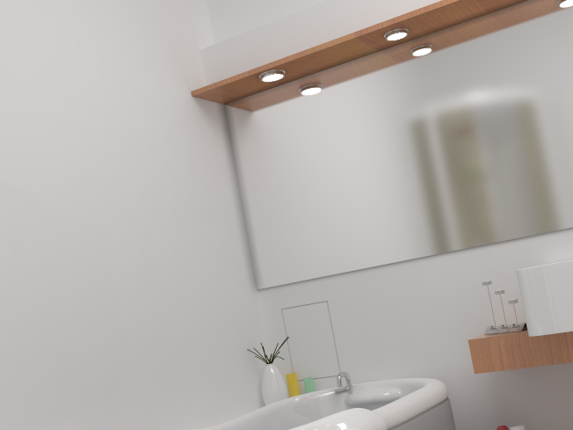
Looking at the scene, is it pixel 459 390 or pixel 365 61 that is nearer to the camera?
pixel 459 390

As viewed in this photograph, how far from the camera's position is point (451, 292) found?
125 inches

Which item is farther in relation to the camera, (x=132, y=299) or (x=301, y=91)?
(x=301, y=91)

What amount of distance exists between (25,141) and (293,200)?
1324 mm

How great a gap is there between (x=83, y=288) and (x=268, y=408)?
0.90 m

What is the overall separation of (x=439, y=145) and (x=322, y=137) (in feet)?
1.74

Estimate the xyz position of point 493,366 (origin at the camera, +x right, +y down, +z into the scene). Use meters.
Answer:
(0.73, 0.53, 2.72)

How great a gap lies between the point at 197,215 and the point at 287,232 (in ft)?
1.47

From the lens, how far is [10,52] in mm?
2570

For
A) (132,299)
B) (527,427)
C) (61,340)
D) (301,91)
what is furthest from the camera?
(301,91)

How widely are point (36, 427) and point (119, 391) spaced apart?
39 cm

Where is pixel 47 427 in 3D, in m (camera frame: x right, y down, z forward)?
(-0.73, 0.65, 2.34)

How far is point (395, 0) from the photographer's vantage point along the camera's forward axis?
3166 mm

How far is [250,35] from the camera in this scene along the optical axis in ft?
11.4

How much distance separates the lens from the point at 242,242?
3.58 metres

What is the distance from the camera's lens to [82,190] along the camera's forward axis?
2.72 meters

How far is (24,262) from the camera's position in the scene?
7.92 feet

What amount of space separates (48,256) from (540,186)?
1.82 m

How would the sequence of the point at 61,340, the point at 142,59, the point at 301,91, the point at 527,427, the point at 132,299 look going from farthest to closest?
the point at 301,91 → the point at 142,59 → the point at 527,427 → the point at 132,299 → the point at 61,340

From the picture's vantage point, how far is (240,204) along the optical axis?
11.9 feet

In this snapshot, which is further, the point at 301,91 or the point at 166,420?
the point at 301,91

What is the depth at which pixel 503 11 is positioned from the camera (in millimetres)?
3092

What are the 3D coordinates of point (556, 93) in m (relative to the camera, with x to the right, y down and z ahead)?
(1.02, -0.45, 2.99)
